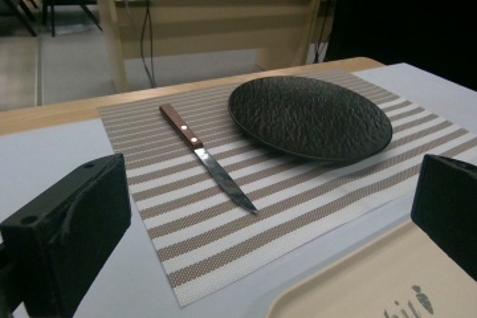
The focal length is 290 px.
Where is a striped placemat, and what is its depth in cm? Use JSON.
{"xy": [215, 241], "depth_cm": 23.1}
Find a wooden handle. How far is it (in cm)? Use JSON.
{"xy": [170, 114], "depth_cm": 35.9}
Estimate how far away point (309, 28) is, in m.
1.843
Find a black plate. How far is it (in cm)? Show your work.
Position in the image: (309, 117)
Opposite edges: (229, 98), (390, 138)
Apparent span = sqrt((390 - 229)**2 + (138 - 98)**2) = 166 px
True span ~ 20.2 cm
Distance from the camera = focal length * true span / apparent span = 290 * 20.2 / 166 = 35.3 cm
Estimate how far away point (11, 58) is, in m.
2.180
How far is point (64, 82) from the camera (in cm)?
193.8
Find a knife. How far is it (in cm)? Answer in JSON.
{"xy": [215, 168], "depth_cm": 29.5}
